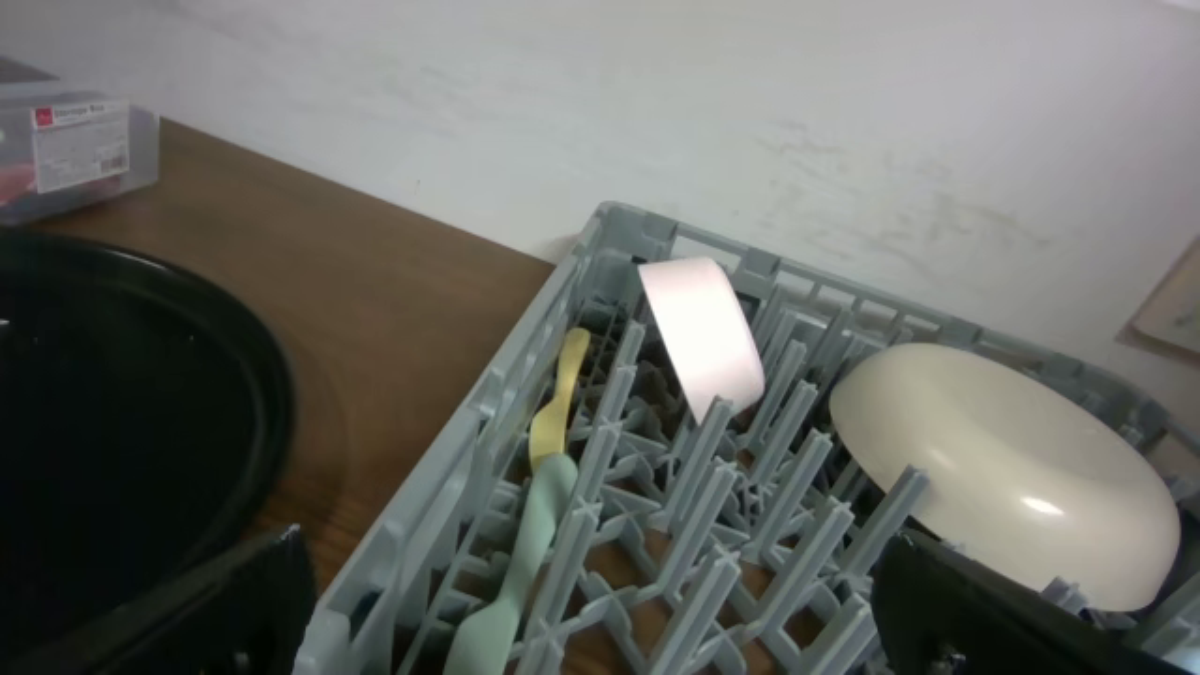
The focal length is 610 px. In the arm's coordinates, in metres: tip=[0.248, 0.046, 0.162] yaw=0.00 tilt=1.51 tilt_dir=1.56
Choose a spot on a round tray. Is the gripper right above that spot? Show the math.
Round tray: at (147, 383)
Going straight down, the gripper lands: below the image
Gap right in the image ≈ -0.212 m
Gap up in the image ≈ 0.213 m
Image right, in the arm's axes = (cos(yaw), sin(yaw)) = (cos(0.00), sin(0.00)) = (1.000, 0.000)
Image up, in the arm's axes = (-sin(yaw), cos(yaw)) = (0.000, 1.000)
Move = gap right * image right + gap up * image up = -0.212 * (1.000, 0.000) + 0.213 * (0.000, 1.000) = (-0.212, 0.213) m
Goal = tip + move = (0.248, 0.046) + (-0.212, 0.213) = (0.036, 0.259) m
Length of the move = sqrt((-0.212)^2 + 0.213^2) = 0.301 m
Lined up (within 0.02 m)? 0.301 >= 0.02, so no
